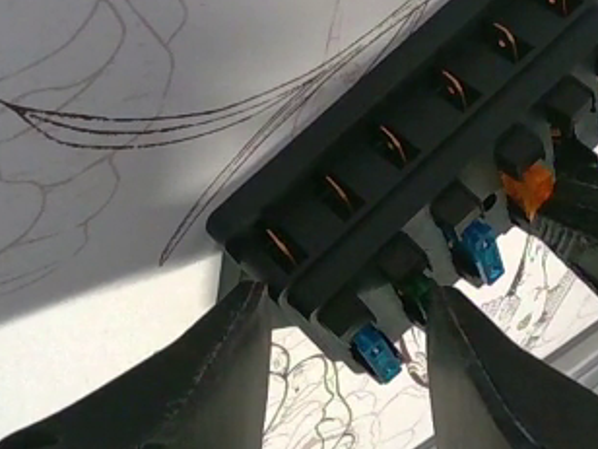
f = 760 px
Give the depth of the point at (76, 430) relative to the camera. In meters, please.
Somewhere near 0.08 meters.
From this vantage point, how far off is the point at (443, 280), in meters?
Depth: 0.16 meters.
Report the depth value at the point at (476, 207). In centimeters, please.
Maybe 15 centimeters.
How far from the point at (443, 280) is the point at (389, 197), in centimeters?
Estimated: 3 centimeters.
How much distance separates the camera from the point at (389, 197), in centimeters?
Roughly 14 centimeters.
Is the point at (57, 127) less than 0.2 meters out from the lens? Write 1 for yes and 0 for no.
1
